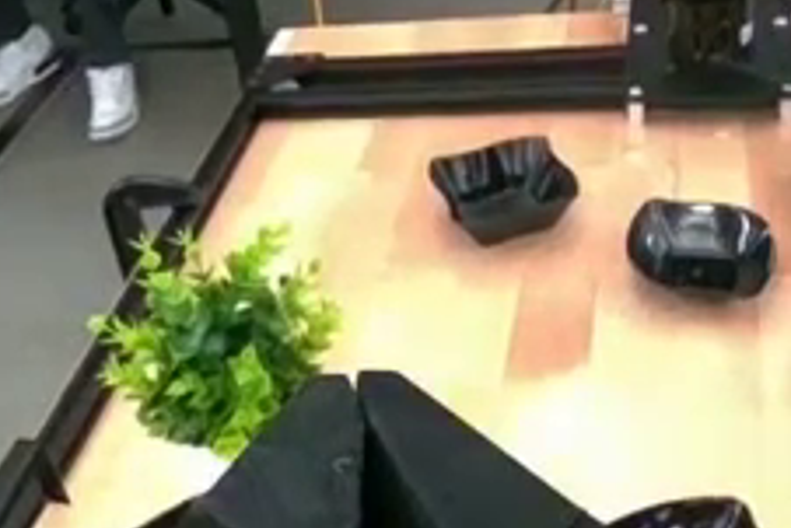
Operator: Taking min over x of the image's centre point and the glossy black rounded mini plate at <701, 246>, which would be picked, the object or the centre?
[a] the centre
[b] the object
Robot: a
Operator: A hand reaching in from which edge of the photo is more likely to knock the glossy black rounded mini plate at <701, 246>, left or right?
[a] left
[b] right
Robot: b
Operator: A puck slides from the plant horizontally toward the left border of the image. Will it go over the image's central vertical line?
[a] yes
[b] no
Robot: b
